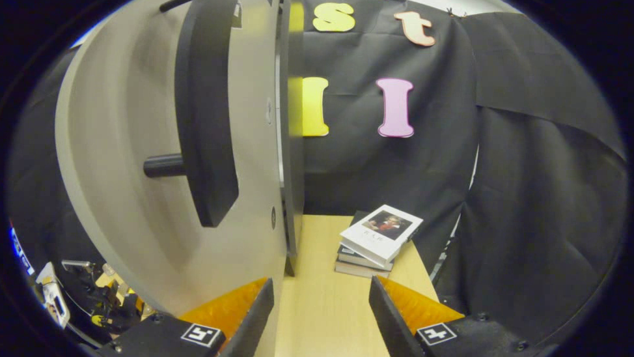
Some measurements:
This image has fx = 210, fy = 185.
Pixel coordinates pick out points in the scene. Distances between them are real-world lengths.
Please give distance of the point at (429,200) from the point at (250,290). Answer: 0.826 m
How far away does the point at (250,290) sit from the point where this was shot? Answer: 0.112 m
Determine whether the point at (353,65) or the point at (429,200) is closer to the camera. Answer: the point at (353,65)
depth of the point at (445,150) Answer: 0.710 m
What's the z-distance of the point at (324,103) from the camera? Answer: 0.692 m
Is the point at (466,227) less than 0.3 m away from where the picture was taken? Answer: no
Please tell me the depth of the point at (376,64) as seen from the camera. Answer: 0.651 m
